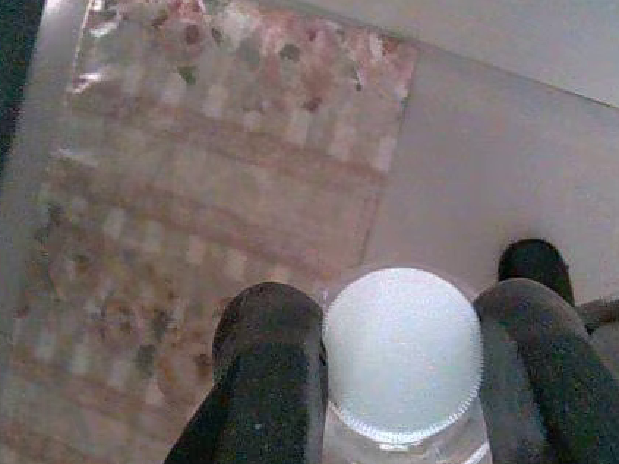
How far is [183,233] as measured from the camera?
0.71 meters

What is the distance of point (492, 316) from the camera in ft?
0.29

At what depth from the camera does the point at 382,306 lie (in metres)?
0.10

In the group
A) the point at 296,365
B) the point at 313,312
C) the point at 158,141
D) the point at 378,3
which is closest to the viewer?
the point at 296,365

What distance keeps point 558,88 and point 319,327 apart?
0.58m

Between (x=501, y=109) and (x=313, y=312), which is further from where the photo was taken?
(x=501, y=109)

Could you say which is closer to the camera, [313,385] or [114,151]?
[313,385]

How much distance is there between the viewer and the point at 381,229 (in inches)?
25.52

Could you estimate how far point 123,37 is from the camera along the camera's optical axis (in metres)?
0.72

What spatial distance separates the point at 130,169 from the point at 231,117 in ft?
0.45

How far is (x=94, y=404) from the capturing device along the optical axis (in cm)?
75.0

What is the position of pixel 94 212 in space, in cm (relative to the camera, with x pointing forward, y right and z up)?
(73.7, -25.4, 2.2)

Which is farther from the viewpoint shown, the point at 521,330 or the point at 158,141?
the point at 158,141

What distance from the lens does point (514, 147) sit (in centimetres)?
60.6

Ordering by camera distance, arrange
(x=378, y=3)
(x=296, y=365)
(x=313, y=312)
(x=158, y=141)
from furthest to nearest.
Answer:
(x=158, y=141) > (x=378, y=3) > (x=313, y=312) > (x=296, y=365)

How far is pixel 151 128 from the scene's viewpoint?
0.71 meters

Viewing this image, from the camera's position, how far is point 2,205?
769 millimetres

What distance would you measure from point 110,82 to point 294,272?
0.31 meters

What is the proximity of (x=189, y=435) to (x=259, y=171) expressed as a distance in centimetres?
62.4

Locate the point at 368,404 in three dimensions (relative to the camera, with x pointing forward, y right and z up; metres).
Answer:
(0.090, 0.009, -0.027)

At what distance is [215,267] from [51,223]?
0.706 ft

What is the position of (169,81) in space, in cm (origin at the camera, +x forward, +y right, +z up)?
(70.5, -15.7, 17.0)
